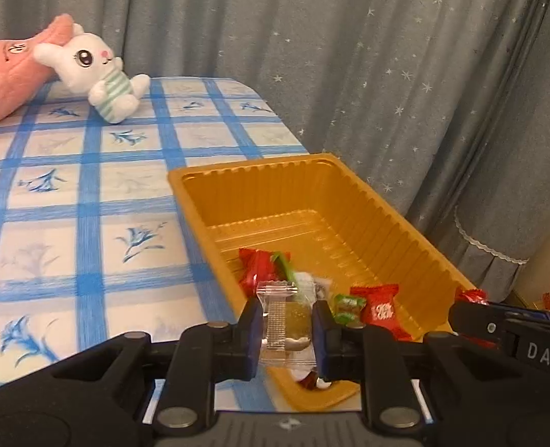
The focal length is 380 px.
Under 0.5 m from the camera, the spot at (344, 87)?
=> no
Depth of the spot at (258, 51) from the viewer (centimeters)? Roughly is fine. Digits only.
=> 85
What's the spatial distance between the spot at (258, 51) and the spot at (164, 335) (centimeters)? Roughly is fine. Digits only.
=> 75
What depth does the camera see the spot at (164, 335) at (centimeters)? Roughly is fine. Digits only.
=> 30
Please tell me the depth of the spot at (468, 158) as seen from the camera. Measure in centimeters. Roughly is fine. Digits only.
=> 132
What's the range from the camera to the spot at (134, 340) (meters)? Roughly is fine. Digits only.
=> 0.09
